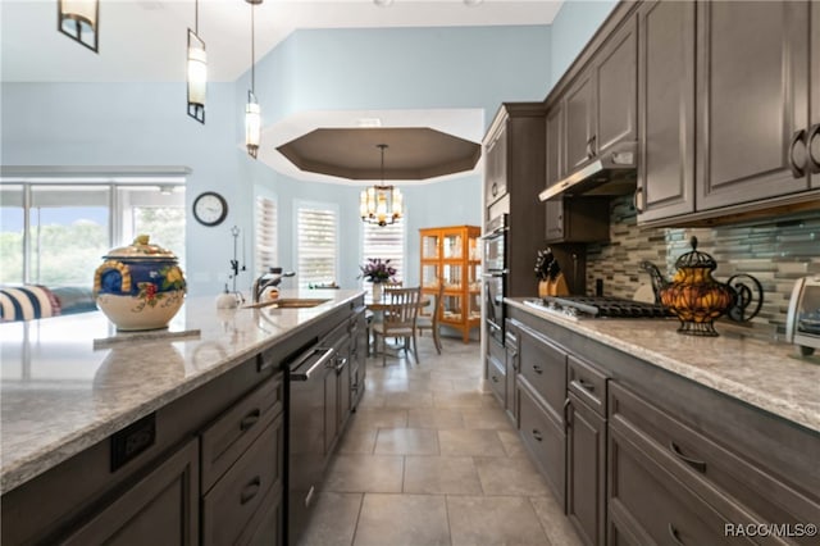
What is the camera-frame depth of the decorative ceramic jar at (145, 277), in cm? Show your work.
Edges: (139, 235), (139, 331)
True size across the view ≈ 28.3 cm
Size in the image = 331 - 235 = 96 px
Focal length ≈ 370 px
Depth = focal length · true size / size in the image = 370 · 28.3 / 96 = 109.1 cm
